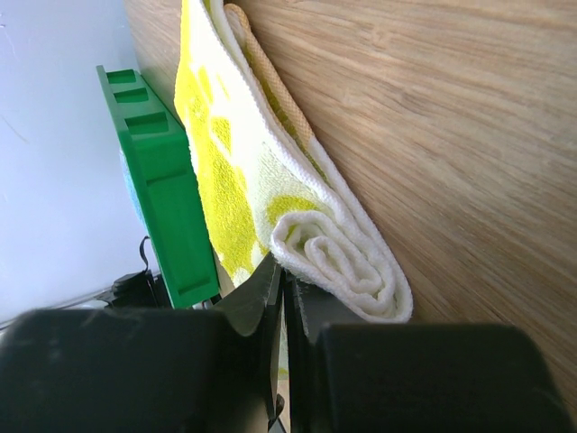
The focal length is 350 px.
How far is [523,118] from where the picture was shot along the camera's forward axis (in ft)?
0.199

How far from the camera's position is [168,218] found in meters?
0.361

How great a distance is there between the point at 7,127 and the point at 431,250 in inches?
28.32

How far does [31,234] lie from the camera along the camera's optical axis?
2.259 feet

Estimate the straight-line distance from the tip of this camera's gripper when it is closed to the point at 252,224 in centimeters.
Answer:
2.6

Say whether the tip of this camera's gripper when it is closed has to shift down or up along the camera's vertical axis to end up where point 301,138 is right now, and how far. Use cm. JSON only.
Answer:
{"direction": "up", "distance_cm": 4.6}

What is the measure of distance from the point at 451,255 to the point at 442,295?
0.013 metres

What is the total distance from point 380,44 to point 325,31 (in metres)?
0.026

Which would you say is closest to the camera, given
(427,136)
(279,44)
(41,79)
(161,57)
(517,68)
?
(517,68)

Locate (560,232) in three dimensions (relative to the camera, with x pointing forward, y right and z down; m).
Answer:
(0.061, 0.047, 0.003)

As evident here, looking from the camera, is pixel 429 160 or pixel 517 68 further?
pixel 429 160

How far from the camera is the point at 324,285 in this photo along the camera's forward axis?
10.0 centimetres

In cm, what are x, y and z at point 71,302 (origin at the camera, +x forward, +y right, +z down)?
(82.1, -51.2, 20.3)

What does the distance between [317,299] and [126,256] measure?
83.3 cm

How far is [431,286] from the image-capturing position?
95 mm

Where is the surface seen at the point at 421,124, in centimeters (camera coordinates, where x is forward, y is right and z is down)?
(8.2, 3.1, -2.1)

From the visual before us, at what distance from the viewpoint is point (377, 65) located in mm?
89

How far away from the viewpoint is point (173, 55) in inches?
12.10

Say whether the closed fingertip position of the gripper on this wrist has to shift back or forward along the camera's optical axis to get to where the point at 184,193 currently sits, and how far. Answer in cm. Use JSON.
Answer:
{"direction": "forward", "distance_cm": 20.9}

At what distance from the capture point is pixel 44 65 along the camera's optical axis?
55.7 centimetres

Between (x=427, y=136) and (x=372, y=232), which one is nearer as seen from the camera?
(x=427, y=136)

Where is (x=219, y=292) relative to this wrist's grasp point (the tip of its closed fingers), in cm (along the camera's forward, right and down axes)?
(31.0, -8.9, 8.2)

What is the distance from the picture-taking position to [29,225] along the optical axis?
67.9cm

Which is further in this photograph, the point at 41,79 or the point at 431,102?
the point at 41,79

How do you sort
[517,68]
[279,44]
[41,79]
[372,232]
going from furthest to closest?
[41,79], [279,44], [372,232], [517,68]

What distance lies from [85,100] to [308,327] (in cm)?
68.6

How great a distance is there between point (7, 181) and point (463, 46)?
30.35 inches
